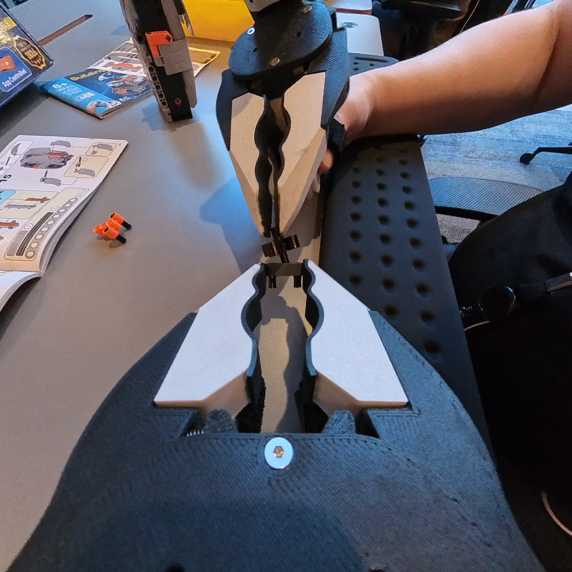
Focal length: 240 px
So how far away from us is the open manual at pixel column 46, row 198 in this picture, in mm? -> 225 millimeters from the camera.
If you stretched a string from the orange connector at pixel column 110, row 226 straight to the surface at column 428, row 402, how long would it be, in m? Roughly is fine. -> About 0.24 meters.
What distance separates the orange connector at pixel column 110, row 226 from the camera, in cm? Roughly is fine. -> Looks like 20 centimeters.
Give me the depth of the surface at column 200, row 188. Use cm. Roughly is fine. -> The camera is 25 centimeters from the surface at column 200, row 188.
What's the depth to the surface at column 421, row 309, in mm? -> Estimated at 164 millimeters.
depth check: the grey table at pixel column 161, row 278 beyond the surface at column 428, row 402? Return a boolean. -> True
